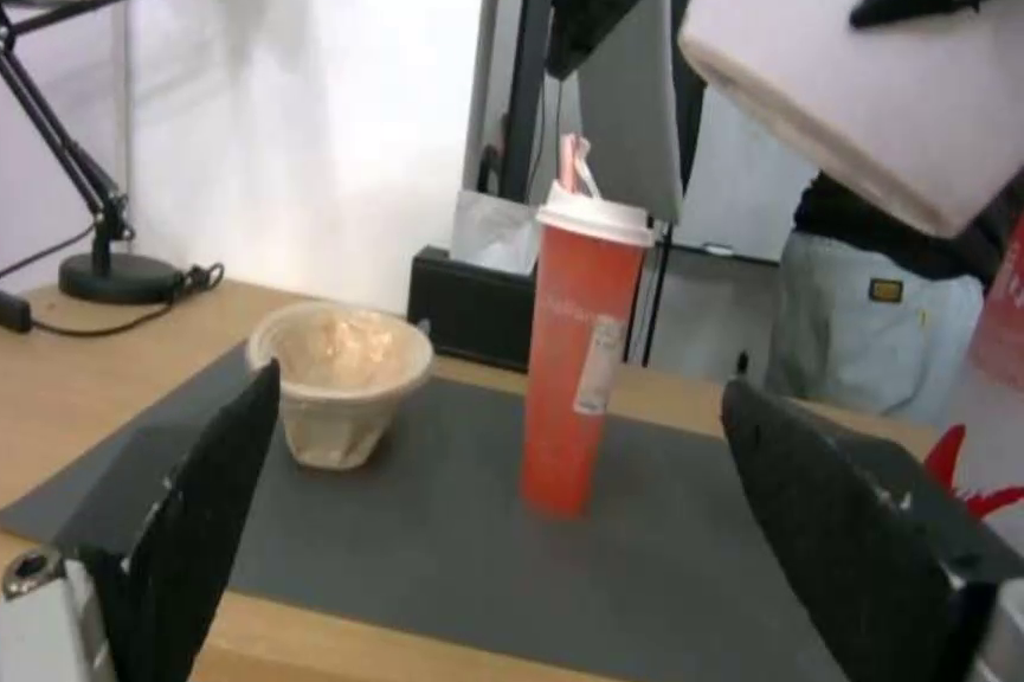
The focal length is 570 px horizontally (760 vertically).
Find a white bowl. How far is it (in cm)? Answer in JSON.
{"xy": [351, 362], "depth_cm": 56.3}
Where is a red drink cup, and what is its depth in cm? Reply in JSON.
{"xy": [596, 240], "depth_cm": 40.3}
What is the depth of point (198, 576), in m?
0.093
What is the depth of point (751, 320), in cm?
285.7
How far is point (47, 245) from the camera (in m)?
0.914
